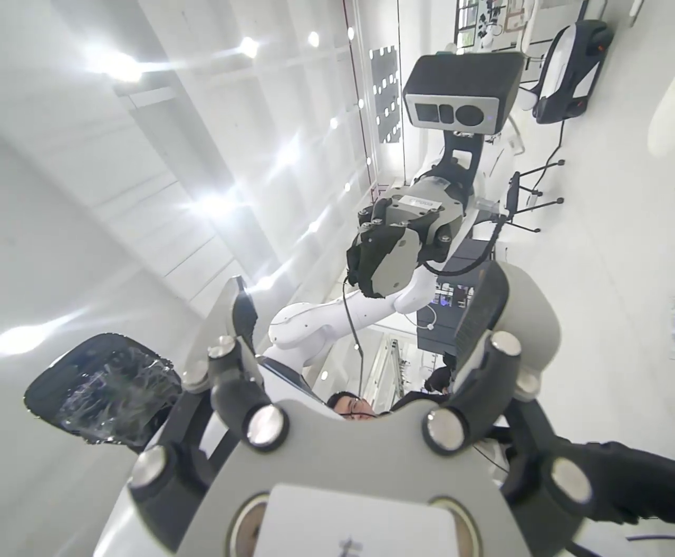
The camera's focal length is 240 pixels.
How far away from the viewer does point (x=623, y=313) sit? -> Around 1.32 m.
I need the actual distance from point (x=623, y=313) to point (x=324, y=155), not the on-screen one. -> Around 6.82 m.
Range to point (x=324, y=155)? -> Around 6.74 m.
